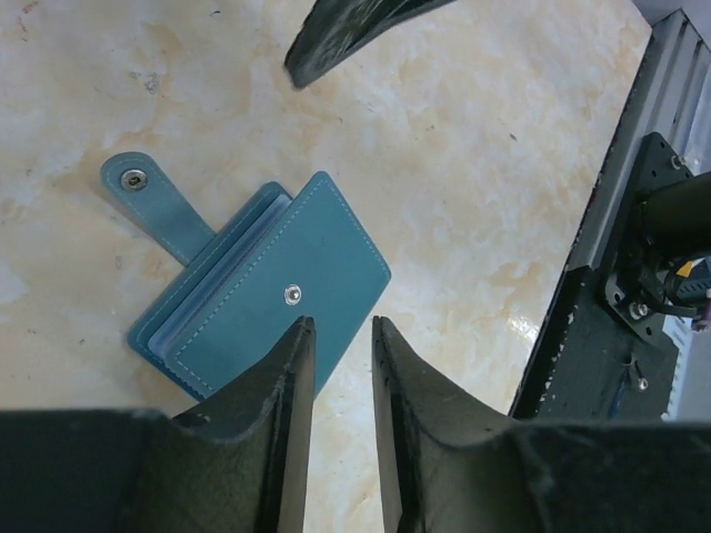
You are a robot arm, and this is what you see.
Q: Depth reading at pixel [571, 267]?
A: approx. 35.8 cm
Q: how far away is the card holder at [264, 279] from the camera in this shot
A: approx. 18.9 cm
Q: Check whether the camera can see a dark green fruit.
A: no
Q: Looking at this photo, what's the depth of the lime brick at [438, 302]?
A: not in frame
Q: Measure the straight-line distance from pixel [228, 114] to pixel [218, 404].
A: approx. 19.0 cm
